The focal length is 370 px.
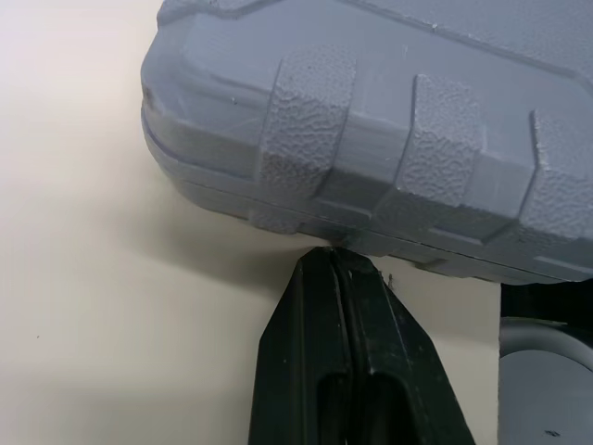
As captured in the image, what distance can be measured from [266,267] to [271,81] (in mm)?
51

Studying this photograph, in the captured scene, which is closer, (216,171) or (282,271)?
(216,171)

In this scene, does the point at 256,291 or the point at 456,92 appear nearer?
the point at 456,92

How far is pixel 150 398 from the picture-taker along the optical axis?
80mm

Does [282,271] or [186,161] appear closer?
[186,161]

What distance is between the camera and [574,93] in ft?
0.223

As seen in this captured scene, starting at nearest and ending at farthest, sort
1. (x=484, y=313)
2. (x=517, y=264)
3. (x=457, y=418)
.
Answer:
(x=457, y=418)
(x=517, y=264)
(x=484, y=313)

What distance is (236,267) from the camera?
93mm

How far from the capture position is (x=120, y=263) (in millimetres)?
88

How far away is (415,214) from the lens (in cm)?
6.5

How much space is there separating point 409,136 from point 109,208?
0.240 ft

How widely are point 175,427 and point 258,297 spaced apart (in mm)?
34

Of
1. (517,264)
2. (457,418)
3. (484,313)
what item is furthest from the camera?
(484,313)

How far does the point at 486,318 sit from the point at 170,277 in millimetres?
87

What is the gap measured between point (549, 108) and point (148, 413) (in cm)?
10.1

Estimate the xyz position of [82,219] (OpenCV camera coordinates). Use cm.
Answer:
(-5.3, -0.1, 8.9)

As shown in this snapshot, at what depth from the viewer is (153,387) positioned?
0.081m

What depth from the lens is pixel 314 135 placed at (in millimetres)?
57

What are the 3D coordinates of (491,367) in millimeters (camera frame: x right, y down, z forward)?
(54, 40, 100)

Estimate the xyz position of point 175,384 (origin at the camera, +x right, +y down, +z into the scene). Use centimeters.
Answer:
(-2.8, 3.7, 8.2)

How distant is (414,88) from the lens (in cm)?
5.9

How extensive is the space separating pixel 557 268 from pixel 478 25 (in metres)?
0.051

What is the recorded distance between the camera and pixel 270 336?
2.75 inches
